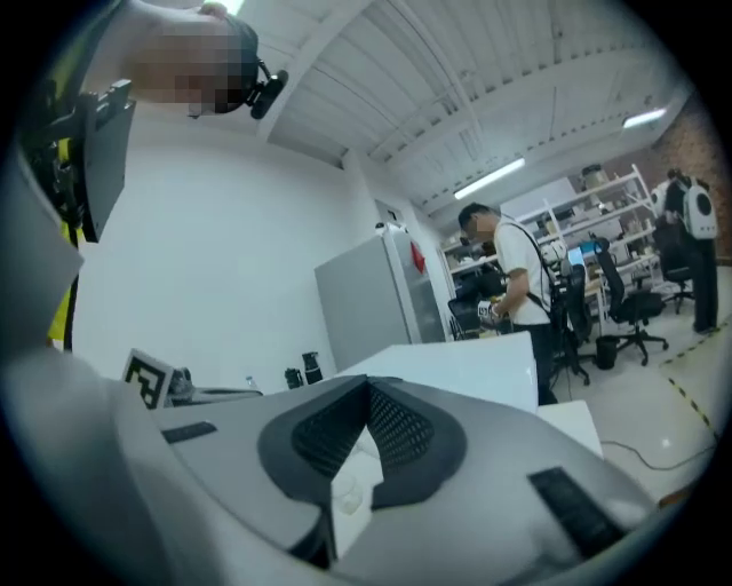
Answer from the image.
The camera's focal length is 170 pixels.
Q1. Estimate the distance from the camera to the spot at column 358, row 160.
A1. 1.6 m.

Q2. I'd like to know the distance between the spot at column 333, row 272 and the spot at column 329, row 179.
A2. 1.2 m.

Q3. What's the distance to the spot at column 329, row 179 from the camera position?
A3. 1.6 m.

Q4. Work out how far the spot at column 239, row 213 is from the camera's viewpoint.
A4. 0.9 m.

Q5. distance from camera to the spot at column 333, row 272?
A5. 1.0 m.

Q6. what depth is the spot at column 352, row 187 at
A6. 1.7 m.

